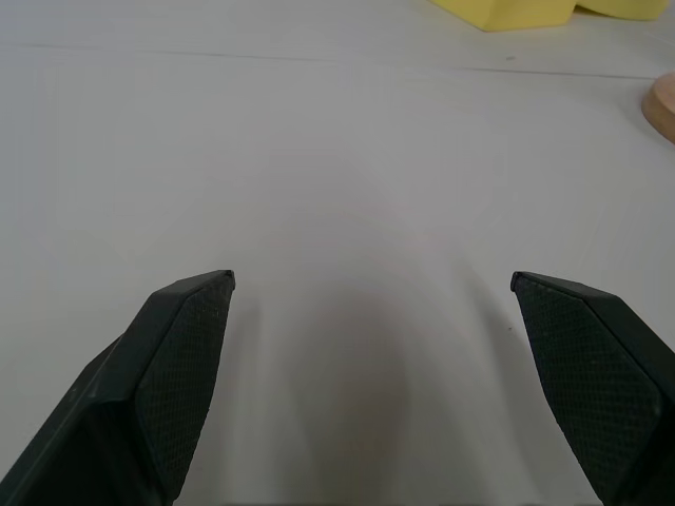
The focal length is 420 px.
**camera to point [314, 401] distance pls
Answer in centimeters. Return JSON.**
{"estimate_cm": 11.1}

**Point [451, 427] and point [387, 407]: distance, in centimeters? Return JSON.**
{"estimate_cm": 1.8}

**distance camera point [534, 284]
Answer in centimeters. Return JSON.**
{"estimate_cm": 9.5}

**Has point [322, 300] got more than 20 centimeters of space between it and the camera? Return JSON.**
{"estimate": false}

